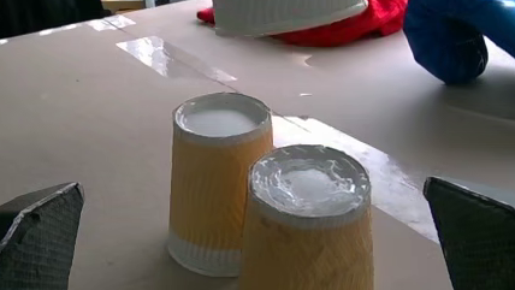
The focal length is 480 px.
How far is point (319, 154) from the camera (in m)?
0.210
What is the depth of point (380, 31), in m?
0.613
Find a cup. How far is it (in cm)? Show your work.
Location: (222, 130)
Edges: (215, 276), (224, 93)
Size in the image = sqrt((224 - 215)^2 + (276 - 93)^2) = 183 px
Actual size: about 10.0 cm
Depth = focal length * actual size / size in the image = 480 * 10.0 / 183 = 26.2 cm
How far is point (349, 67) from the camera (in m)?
0.530
